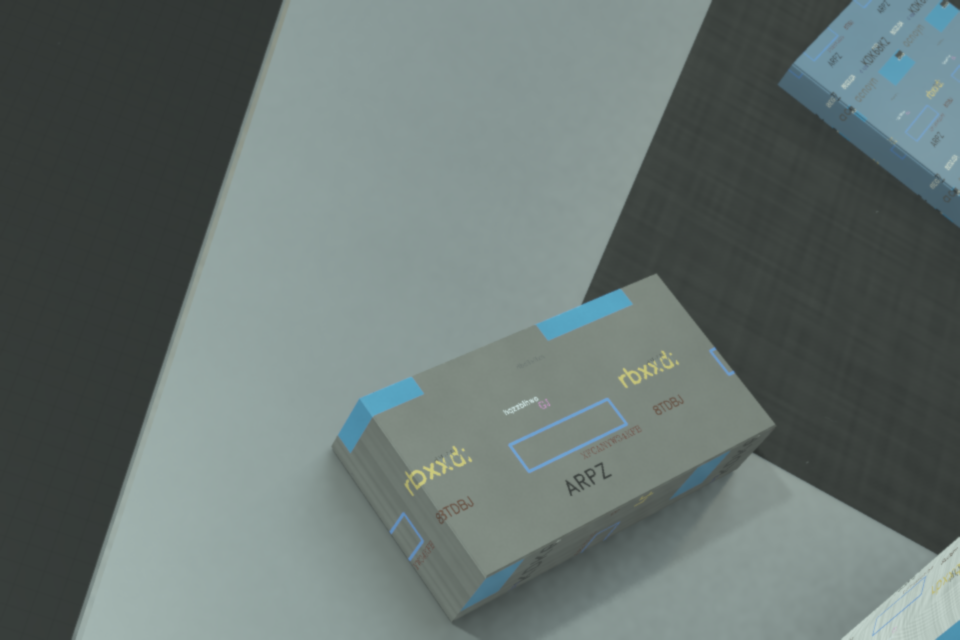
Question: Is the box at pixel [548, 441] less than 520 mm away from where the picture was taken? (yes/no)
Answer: no

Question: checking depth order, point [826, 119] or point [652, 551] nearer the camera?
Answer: point [652, 551]

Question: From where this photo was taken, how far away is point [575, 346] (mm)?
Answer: 758 mm

